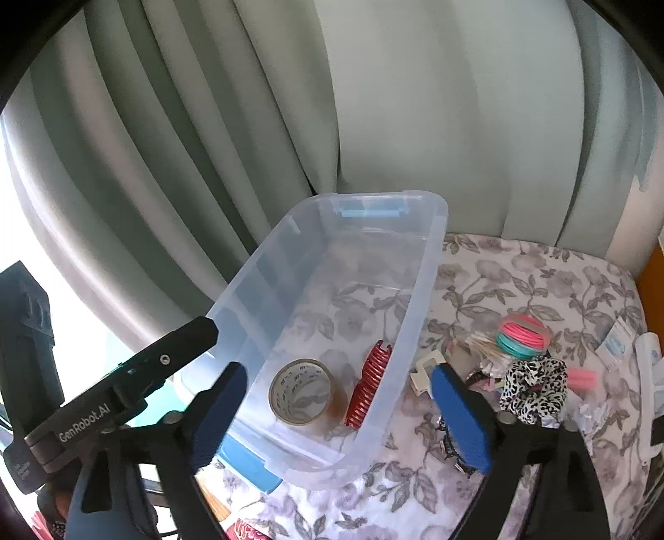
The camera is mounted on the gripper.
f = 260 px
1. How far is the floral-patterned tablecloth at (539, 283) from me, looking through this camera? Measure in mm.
301 mm
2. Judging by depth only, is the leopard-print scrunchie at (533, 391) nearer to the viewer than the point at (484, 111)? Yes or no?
Yes
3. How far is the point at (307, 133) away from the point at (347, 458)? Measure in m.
0.404 m
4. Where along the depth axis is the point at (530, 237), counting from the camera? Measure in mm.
328 mm
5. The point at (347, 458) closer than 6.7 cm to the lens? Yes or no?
No
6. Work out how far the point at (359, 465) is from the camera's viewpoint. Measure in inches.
4.7 in
